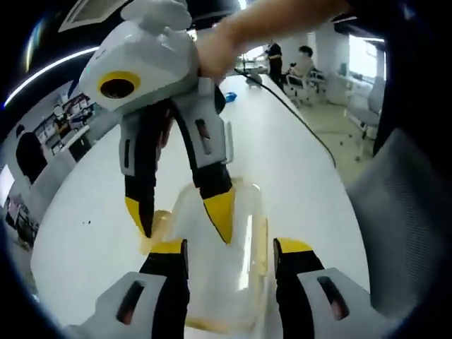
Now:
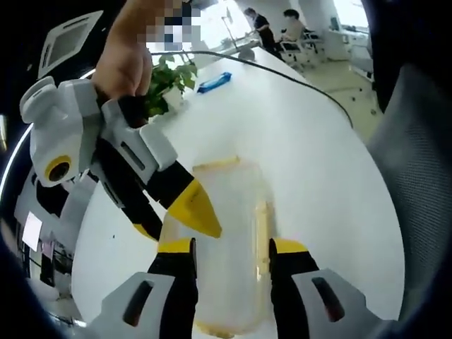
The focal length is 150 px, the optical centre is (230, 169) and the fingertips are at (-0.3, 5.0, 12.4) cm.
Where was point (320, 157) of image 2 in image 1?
[306, 191]
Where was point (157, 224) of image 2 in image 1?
[149, 214]
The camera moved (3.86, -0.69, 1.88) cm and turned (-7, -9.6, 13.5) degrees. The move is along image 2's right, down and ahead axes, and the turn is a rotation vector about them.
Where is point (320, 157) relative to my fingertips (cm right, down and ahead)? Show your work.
In image 1: (306, 191)
Lens distortion: too large to triangulate
Depth ≈ 19.9 cm
Right of the camera ≈ 13.8 cm
Down from the camera ≈ -1.9 cm
From the fingertips = (right, down, depth) − fingertips = (13.8, -1.9, 19.9) − (-0.3, 5.0, 12.4) = (14.1, -6.9, 7.5) cm
Would the fingertips close on that exact spot? no
